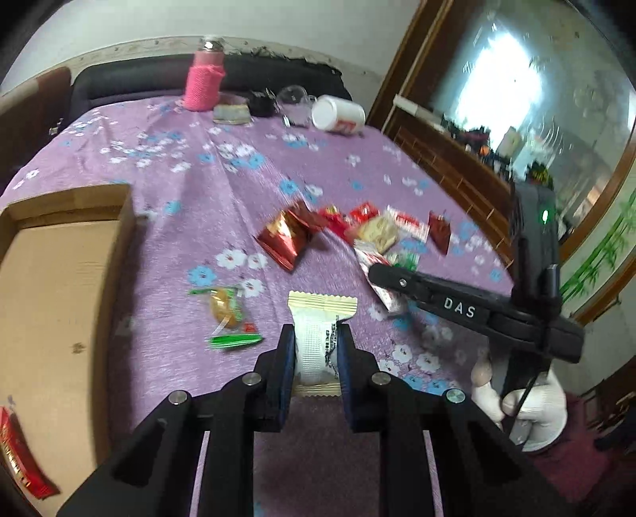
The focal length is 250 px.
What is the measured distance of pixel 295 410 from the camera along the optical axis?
0.464ft

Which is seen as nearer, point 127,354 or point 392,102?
point 127,354

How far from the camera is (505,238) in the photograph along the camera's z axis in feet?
2.482

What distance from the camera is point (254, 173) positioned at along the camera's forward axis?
29.4 cm

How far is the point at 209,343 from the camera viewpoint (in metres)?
0.152

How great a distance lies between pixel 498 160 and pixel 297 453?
123.4 centimetres

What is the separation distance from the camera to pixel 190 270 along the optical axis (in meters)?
0.184

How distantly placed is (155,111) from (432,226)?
60.0 cm

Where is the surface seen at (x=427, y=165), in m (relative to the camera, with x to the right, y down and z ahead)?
(0.558, -0.515, 1.064)

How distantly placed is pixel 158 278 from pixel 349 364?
0.164 meters

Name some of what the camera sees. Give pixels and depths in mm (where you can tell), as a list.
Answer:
- purple tabletop (238,190): 264 mm
- cardboard box (52,285)

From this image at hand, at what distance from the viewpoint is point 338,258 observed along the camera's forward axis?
248 millimetres

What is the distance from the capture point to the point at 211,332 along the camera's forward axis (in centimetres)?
15.8

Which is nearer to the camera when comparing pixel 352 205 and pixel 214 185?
pixel 214 185

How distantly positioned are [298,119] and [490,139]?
1031 millimetres

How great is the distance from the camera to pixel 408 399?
6.5cm

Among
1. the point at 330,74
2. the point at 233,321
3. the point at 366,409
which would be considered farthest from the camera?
the point at 330,74

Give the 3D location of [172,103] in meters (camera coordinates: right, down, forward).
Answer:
(-0.344, -0.392, 0.409)
